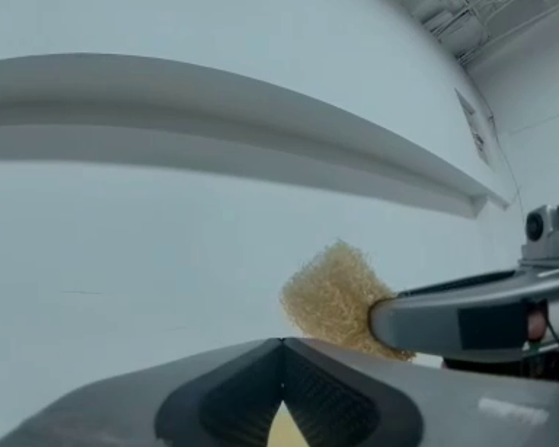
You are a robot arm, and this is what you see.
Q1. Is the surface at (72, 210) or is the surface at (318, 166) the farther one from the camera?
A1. the surface at (318, 166)

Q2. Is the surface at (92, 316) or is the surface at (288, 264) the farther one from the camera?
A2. the surface at (288, 264)

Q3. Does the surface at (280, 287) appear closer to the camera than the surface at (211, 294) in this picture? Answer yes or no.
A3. no

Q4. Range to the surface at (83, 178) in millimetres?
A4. about 352 millimeters

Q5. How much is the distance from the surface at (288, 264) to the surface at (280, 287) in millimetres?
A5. about 59 millimeters

